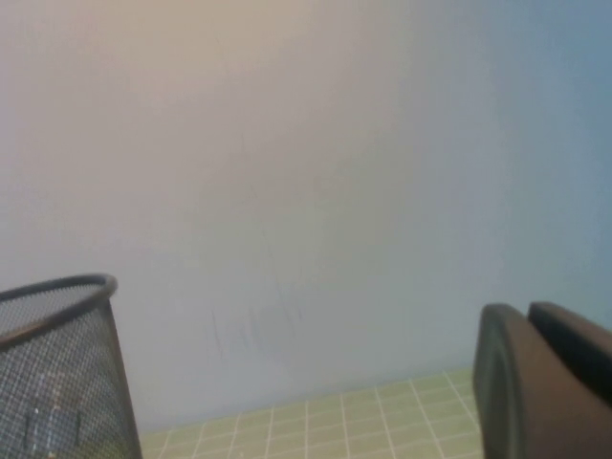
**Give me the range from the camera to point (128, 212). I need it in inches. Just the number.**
29.8

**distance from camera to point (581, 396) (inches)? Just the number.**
3.2

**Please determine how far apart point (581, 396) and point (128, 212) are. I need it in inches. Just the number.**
28.7

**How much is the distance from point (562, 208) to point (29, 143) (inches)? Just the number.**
26.8

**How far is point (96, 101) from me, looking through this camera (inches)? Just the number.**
28.8

